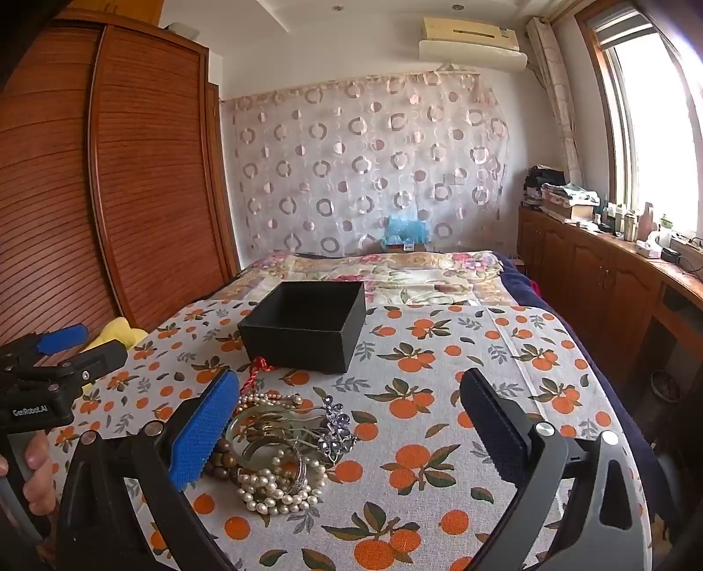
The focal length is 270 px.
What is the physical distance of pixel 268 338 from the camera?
0.954 ft

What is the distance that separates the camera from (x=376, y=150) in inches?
73.55

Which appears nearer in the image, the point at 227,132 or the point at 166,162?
the point at 166,162

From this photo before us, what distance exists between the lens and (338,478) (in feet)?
0.581

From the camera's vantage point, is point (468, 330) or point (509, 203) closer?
point (468, 330)

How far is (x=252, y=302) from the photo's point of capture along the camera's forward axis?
473 mm

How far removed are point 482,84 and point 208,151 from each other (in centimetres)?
203.3

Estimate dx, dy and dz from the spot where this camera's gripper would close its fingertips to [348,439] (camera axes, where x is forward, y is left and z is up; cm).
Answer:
(8.0, 0.3, -8.7)

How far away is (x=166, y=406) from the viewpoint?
0.247 metres

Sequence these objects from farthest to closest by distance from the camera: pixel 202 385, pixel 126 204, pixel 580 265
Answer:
pixel 580 265 → pixel 126 204 → pixel 202 385

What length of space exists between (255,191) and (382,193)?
1087mm

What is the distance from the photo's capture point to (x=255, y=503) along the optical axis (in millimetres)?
141

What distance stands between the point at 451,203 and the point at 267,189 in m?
1.524

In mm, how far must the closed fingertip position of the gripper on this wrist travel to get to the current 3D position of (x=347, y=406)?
138

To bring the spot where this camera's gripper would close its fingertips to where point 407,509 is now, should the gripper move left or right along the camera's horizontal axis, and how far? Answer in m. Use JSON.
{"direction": "right", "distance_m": 0.040}

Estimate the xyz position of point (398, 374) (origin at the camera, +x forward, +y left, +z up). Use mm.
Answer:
(281, -53, -84)

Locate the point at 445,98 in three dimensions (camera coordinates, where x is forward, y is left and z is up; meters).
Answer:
(1.575, -0.735, 1.522)

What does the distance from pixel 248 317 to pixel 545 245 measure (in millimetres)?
1920

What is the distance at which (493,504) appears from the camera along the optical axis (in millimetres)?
133

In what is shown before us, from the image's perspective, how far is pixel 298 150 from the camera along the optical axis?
6.356 feet

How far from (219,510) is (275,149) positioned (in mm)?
2336

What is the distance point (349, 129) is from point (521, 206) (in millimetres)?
1509

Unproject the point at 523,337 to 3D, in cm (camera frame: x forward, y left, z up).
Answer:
(30.3, -22.9, -5.5)

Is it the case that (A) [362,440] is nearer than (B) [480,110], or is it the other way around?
(A) [362,440]

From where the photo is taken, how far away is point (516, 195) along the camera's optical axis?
179.3 cm

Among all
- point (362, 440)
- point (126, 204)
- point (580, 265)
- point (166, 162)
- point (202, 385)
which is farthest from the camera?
point (580, 265)

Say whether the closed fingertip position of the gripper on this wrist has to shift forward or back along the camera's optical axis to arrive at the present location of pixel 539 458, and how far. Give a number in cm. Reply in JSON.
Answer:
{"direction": "back", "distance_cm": 8.2}
